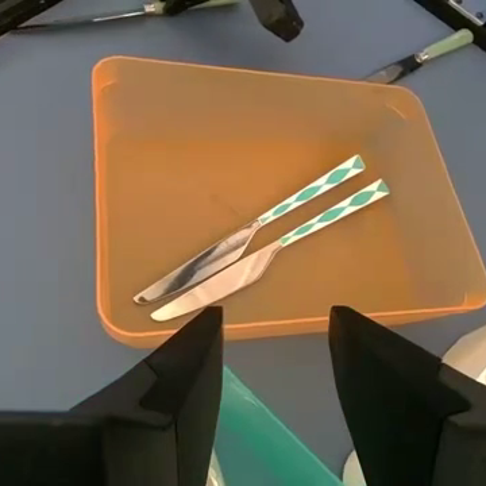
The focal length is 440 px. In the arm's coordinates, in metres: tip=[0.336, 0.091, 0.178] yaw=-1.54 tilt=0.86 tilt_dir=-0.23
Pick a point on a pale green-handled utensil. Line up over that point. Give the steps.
Pale green-handled utensil: pixel (245, 272)
Going straight down, the gripper lands at: (167, 411)
Gap right in the image ≈ 0.048 m
Gap up in the image ≈ 0.096 m
Image right, in the arm's axes = (cos(yaw), sin(yaw)) = (cos(-1.54), sin(-1.54)) = (0.031, -1.000)
Image up, in the arm's axes = (-sin(yaw), cos(yaw)) = (1.000, 0.031)
Move = gap right × image right + gap up × image up = 0.048 × (0.031, -1.000) + 0.096 × (1.000, 0.031) = (0.097, -0.045) m
Goal = tip + move = (0.336, 0.091) + (0.097, -0.045) = (0.433, 0.046) m
Length of the move = √(0.097² + (-0.045)²) = 0.107 m
Lined up before the move (within 0.02 m)? 0.107 ≥ 0.02, so no
